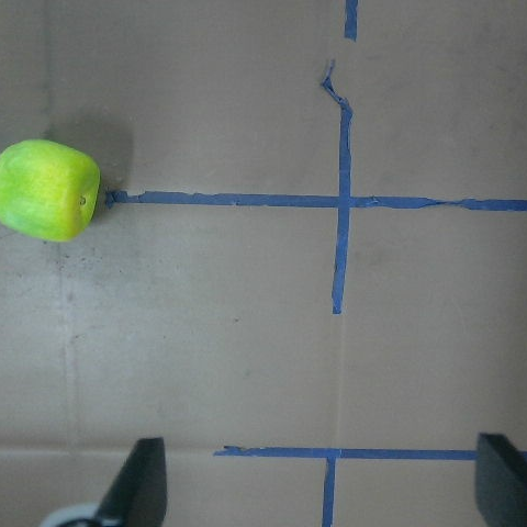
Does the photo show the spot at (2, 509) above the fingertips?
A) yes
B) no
B) no
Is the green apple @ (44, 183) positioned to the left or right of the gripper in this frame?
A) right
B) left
B) left
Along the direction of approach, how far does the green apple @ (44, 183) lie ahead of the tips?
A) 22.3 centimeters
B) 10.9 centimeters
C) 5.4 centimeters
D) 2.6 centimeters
A) 22.3 centimeters
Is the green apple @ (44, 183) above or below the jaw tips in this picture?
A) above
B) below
A) above
